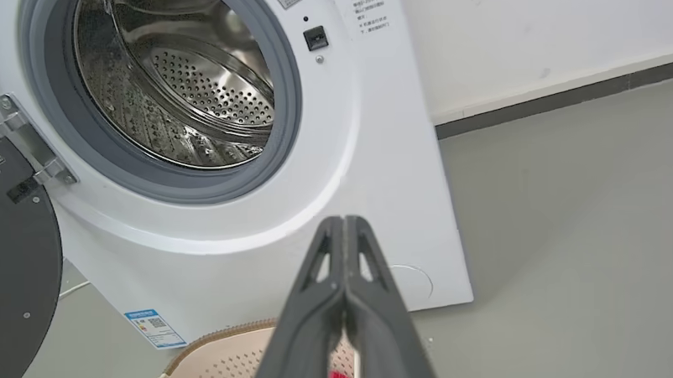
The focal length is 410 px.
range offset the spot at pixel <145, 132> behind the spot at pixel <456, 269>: 19.9 cm
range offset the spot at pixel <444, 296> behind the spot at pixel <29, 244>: 11.5 cm
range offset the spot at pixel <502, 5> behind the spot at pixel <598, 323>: 35.8 cm
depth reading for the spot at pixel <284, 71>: 47.9 cm
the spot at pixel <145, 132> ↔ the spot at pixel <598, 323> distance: 84.3 cm
